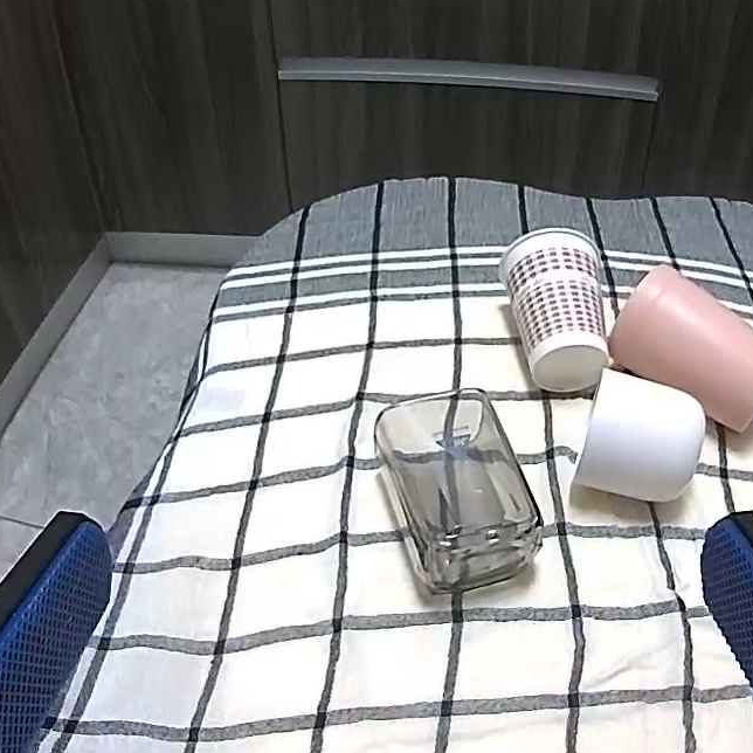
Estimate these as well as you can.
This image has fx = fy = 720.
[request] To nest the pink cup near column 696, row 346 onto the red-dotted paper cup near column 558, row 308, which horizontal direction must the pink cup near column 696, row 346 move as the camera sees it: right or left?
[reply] left
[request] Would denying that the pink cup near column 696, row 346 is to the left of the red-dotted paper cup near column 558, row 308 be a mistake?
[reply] no
